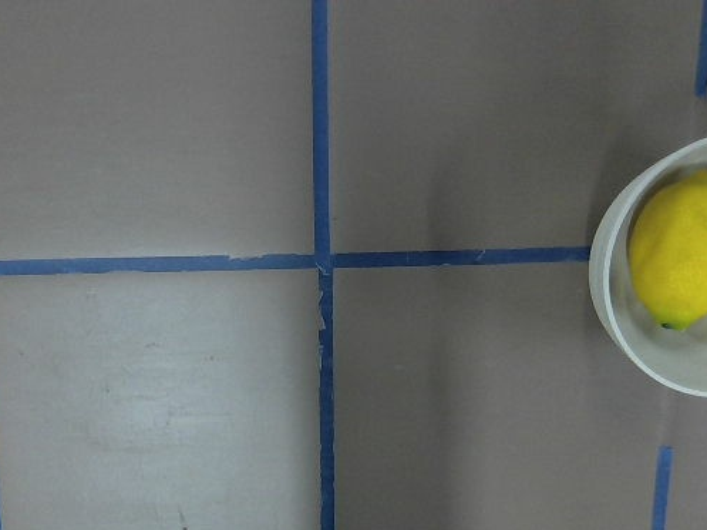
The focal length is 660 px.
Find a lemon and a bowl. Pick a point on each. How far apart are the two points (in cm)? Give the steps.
Lemon: at (683, 235), depth ≈ 38.5 cm
Bowl: at (693, 362), depth ≈ 43.3 cm
Offset in the image plane ≈ 8.3 cm
Depth offset = 43.3 − 38.5 = 4.8 cm
Distance = √(offset in the image plane² + depth offset²) = √(8.3² + 4.8²) = 9.6 cm
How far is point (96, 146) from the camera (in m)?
0.43
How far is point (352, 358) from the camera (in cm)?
45.4
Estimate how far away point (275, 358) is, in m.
0.45
